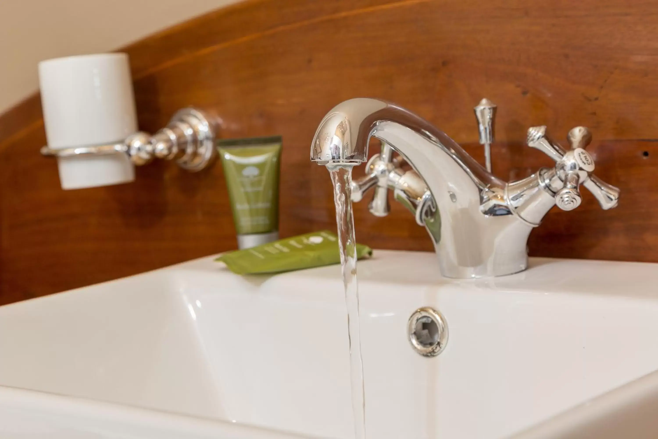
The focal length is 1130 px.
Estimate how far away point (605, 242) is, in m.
0.66
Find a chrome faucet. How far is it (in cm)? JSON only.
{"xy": [455, 185], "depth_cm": 63.1}
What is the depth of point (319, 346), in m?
0.66
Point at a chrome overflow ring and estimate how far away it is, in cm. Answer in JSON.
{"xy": [428, 331], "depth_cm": 62.7}
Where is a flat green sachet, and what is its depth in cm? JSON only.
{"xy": [289, 254], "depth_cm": 70.4}
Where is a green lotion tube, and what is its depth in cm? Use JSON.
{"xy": [253, 188], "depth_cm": 75.2}
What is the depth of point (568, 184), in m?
0.60
